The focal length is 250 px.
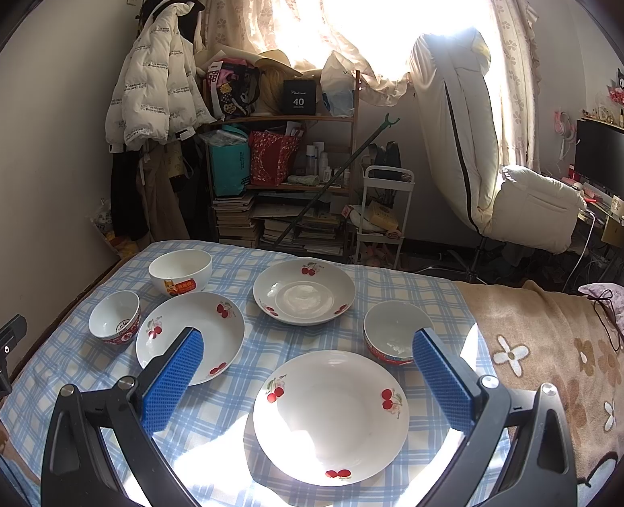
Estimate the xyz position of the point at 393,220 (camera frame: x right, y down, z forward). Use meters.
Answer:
(0.333, -0.136, 0.968)

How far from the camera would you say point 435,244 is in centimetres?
138.5

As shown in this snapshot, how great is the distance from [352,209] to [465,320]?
0.72 m

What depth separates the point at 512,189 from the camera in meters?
0.52

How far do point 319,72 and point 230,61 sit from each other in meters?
0.41

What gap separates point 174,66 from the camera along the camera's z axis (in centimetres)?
68.5

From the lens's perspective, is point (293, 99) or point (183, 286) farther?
point (293, 99)

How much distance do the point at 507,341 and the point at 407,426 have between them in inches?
11.08

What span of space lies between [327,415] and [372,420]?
0.193 feet

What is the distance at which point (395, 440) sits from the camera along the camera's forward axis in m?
0.22

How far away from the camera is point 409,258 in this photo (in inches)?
53.53

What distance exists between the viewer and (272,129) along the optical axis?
3.249 ft

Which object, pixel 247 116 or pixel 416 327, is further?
pixel 247 116

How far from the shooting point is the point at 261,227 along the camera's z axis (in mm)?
1245

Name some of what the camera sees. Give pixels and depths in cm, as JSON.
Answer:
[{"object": "cartoon label", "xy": [184, 285], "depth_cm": 39.7}]

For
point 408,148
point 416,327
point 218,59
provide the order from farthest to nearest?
point 408,148
point 218,59
point 416,327

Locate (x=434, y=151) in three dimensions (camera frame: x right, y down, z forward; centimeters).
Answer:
(46.6, -38.7, 80.3)

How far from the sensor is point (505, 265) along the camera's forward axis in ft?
3.72
